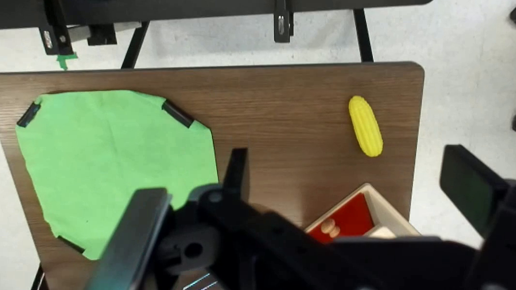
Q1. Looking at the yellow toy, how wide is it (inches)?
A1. About 1.3 in.

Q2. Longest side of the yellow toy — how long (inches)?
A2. About 3.7 in.

